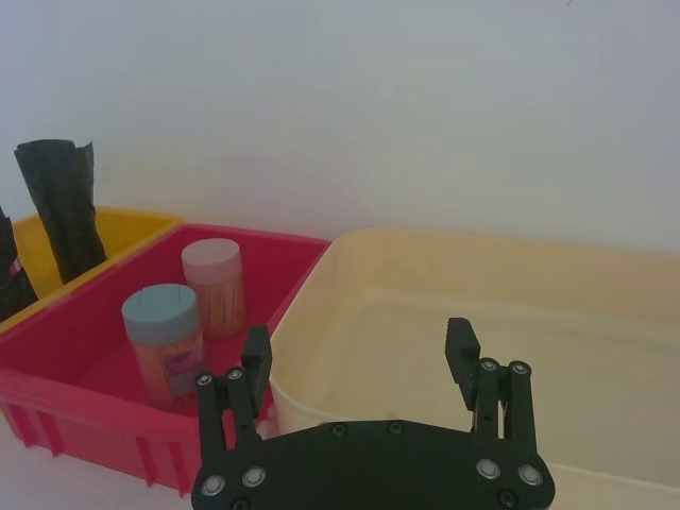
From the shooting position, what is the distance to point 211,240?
37.8 centimetres

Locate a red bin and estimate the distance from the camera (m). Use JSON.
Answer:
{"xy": [96, 424], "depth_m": 0.219}

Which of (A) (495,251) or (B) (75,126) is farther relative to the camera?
(B) (75,126)

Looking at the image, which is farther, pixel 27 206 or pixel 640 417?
pixel 27 206

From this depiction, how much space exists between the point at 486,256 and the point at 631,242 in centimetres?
12.1

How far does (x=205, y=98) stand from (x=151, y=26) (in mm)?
84

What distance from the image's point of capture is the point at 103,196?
55.2cm

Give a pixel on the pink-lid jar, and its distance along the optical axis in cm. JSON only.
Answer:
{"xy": [210, 285], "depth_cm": 35.2}

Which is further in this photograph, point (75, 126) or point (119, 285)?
point (75, 126)

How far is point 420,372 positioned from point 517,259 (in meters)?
0.14

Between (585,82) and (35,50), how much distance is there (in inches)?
22.00

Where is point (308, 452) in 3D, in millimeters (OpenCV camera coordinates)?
(-9, 52, 110)

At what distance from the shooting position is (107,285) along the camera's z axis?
0.35 meters

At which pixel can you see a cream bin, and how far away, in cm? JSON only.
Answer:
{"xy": [478, 243], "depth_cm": 38.4}

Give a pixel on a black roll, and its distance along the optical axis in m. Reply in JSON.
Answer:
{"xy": [62, 206], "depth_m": 0.382}

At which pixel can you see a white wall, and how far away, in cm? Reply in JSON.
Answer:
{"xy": [372, 106], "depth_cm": 37.7}

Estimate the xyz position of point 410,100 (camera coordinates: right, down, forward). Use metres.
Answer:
(0.060, -0.135, 0.364)

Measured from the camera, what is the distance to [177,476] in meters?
0.23

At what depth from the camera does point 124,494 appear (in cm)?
24.9

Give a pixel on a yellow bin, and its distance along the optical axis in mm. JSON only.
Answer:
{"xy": [133, 225], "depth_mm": 472}

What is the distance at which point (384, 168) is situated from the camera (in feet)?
1.32

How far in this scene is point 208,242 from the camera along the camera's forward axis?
374 millimetres

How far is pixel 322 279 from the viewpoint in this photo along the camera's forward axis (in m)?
0.36
